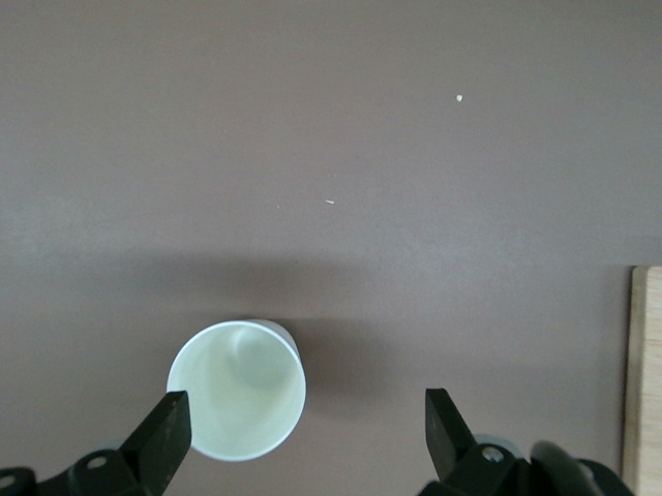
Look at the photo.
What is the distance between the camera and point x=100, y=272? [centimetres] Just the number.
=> 30.3
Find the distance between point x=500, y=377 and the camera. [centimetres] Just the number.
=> 29.2
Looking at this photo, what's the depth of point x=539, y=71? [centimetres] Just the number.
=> 30.0
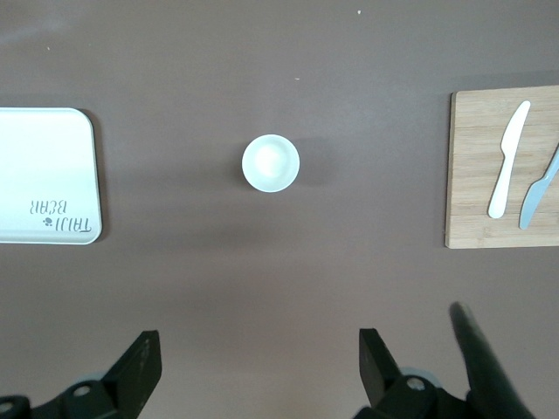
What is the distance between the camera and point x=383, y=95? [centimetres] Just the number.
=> 50.2
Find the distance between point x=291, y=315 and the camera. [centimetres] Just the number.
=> 57.7
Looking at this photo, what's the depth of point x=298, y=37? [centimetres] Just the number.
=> 49.1
